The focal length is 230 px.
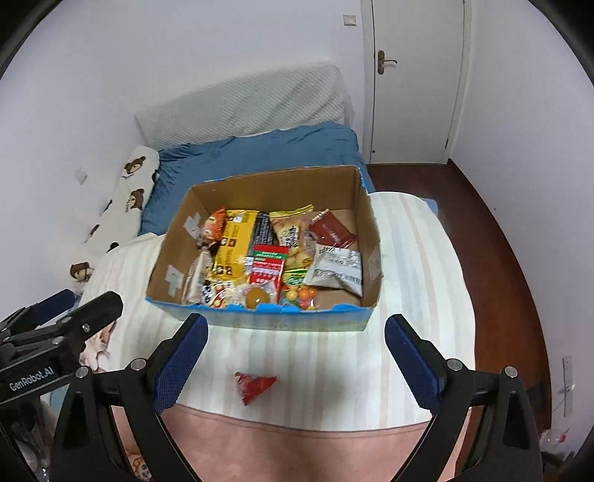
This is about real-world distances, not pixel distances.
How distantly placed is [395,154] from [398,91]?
612mm

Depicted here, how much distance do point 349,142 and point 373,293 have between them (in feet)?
3.964

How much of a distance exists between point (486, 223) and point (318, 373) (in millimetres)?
1853

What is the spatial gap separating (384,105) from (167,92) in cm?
162.6

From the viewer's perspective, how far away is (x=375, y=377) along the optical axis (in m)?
0.280

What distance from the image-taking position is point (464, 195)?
1525 mm

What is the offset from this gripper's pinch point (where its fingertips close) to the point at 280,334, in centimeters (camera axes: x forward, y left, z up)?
(21.3, 2.3, -9.2)

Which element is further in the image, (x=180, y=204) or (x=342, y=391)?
(x=180, y=204)

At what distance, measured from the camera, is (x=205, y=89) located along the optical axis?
1.196m

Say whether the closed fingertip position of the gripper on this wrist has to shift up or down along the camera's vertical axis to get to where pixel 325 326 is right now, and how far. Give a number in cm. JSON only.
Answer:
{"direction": "down", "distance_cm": 6.7}

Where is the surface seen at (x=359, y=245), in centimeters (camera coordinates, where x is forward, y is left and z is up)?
(38.9, -11.3, 1.3)

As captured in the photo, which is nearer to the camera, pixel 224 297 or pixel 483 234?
pixel 224 297

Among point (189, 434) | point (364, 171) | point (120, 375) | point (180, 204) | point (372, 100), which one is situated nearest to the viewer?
point (120, 375)

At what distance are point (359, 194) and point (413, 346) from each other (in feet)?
1.088

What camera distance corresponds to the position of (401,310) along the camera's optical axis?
324mm

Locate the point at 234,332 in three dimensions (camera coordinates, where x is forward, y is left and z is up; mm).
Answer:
(356, 100, -133)

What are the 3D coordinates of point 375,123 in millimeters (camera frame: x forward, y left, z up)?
(1524, -640, 1026)

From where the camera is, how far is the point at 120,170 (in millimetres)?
1157

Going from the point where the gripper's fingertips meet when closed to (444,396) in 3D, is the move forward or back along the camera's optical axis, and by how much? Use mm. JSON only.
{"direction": "back", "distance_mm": 77}

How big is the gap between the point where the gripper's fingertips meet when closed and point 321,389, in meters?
0.228

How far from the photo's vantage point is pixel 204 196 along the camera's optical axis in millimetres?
445

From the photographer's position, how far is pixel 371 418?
0.247 meters

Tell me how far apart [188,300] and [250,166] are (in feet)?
3.445

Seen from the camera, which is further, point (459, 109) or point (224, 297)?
point (459, 109)

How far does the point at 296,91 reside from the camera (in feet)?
4.140

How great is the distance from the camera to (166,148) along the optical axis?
1.475 metres

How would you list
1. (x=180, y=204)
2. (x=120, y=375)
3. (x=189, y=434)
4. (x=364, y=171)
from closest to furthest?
(x=120, y=375), (x=189, y=434), (x=180, y=204), (x=364, y=171)
